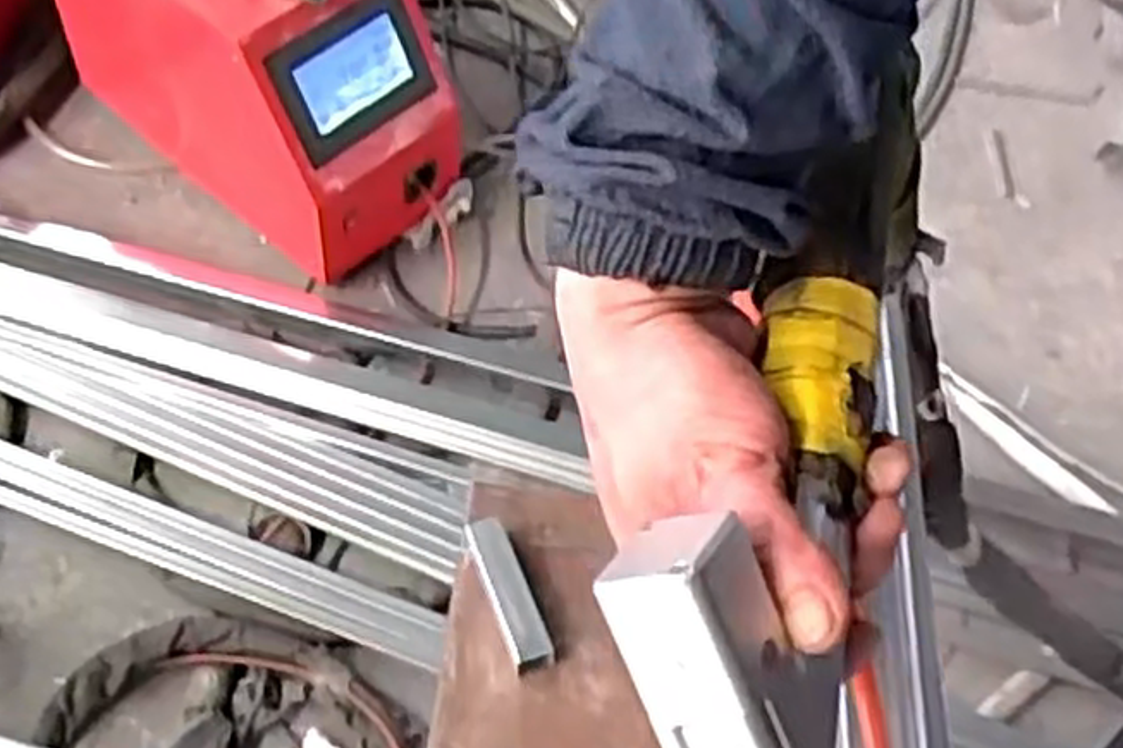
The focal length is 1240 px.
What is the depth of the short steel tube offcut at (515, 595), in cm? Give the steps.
Edges: (478, 520), (540, 668)
True size ≈ 8.6 cm
Size in pixels = sqrt((540 - 478)^2 + (668 - 520)^2) = 160 px
Depth = focal length * true size / size in pixels = 1240 * 8.6 / 160 = 66.7 cm
